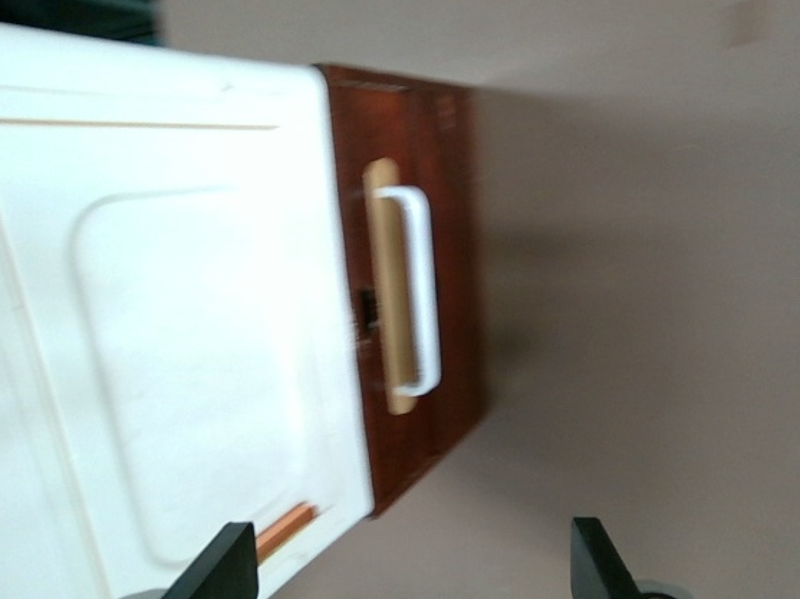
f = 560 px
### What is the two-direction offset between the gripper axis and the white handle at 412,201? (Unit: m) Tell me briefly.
Go 0.015 m left and 0.101 m up.

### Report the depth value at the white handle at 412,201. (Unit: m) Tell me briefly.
0.417 m, roughly.

